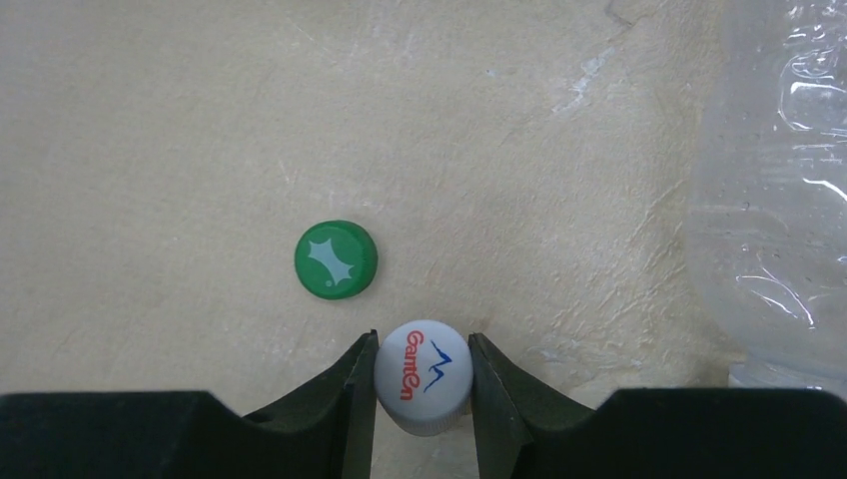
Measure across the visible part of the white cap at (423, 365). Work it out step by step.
Actual size ≈ 3.2 cm
Edge pixels: (423, 320), (423, 435)
Size in the image = 435 − 320 = 115 px
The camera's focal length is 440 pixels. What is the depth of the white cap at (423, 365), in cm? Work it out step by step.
Distance from the camera = focal length × actual size / size in the image = 440 × 3.2 / 115 = 12.2 cm
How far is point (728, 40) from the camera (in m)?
0.149
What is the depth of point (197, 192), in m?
0.179
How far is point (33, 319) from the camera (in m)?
0.191
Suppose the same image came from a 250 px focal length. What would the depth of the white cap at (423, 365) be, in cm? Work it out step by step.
Distance from the camera = focal length × actual size / size in the image = 250 × 3.2 / 115 = 7.0 cm
